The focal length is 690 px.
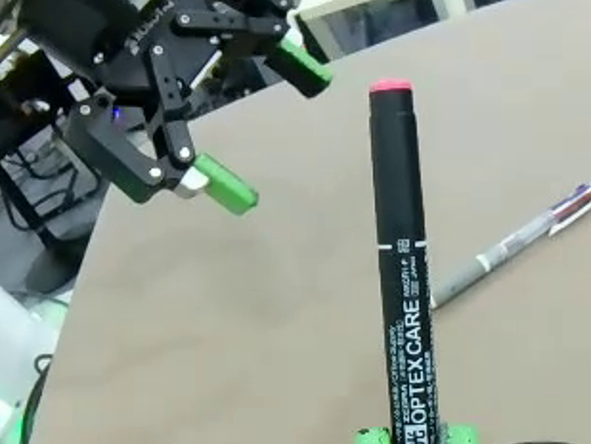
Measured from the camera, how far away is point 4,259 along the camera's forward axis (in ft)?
8.687

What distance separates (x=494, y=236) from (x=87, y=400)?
29.4 centimetres

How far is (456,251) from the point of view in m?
0.405

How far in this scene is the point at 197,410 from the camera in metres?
0.403

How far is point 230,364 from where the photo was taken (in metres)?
0.419

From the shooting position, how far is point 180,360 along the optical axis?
443mm

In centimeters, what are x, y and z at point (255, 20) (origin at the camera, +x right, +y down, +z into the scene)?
(-2.5, -11.5, 38.6)

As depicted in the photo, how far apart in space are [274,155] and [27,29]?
0.285 m

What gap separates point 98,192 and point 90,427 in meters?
2.349

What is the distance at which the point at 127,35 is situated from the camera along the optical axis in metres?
0.332

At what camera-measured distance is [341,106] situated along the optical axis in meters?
0.605

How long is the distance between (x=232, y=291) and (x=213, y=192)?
0.448 ft

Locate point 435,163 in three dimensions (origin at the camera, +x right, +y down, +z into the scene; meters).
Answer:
(0.096, -0.042, 0.479)

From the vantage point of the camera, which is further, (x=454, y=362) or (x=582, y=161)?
(x=582, y=161)

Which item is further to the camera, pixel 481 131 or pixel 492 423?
pixel 481 131

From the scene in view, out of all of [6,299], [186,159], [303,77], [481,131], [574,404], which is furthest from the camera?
[6,299]

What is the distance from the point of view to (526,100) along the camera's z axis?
0.490 metres

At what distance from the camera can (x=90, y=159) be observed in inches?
12.97

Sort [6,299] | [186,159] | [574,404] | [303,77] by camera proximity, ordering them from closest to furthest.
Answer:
1. [574,404]
2. [186,159]
3. [303,77]
4. [6,299]

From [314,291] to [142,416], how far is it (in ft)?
0.443

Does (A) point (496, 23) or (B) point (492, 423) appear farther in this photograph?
(A) point (496, 23)

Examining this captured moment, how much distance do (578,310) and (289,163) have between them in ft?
0.961

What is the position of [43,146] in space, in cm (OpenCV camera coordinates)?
(-118.4, -37.4, 310.5)
